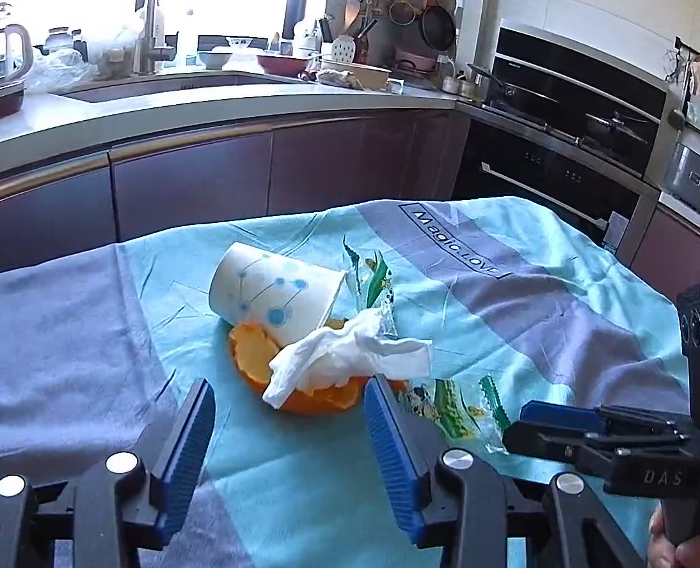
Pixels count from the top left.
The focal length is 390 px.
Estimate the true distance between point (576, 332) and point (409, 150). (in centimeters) 106.0 cm
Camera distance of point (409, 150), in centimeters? 128.1 cm
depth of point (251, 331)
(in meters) 0.231 m
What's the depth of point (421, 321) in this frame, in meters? 0.319 m
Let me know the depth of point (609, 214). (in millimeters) 1297 mm
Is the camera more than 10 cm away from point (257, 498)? yes
